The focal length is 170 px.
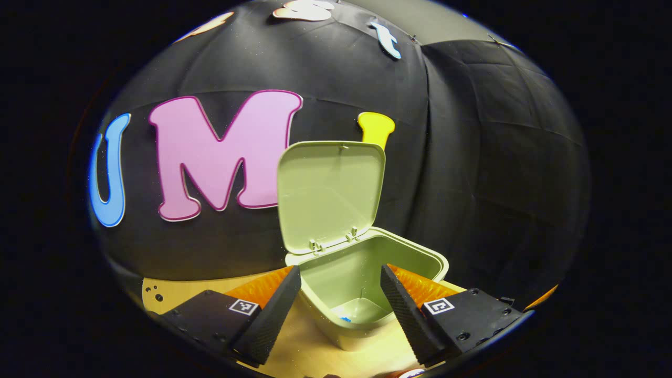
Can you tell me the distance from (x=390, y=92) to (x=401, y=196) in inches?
18.51

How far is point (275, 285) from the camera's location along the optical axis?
0.101 metres

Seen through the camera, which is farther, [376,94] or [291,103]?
[376,94]

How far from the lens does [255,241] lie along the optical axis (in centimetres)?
38.0

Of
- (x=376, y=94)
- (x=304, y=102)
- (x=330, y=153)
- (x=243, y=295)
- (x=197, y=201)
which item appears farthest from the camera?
(x=376, y=94)

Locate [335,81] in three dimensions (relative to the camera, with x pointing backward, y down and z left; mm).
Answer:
(-363, -336, 1)

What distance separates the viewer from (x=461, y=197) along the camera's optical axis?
1.970 ft

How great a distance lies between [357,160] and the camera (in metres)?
0.245

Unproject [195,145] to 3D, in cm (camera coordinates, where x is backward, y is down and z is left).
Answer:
(-23.4, -10.3, 27.8)

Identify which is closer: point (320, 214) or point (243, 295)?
point (243, 295)

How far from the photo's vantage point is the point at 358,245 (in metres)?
0.307

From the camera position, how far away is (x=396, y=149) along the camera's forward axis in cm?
56.3

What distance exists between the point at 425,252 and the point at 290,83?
478mm

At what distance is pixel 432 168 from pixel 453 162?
111 mm

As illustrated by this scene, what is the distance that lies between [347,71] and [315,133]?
0.252m

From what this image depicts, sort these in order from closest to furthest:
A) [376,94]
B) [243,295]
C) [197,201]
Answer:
[243,295] → [197,201] → [376,94]

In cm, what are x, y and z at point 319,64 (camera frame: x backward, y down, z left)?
(-32.2, -38.0, 4.2)

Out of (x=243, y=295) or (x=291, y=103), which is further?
(x=291, y=103)

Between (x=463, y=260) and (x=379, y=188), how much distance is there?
0.712m

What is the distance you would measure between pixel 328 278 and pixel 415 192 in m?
0.608

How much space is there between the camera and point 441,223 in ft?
2.199

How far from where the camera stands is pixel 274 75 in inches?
10.92

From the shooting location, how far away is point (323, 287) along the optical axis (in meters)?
0.296
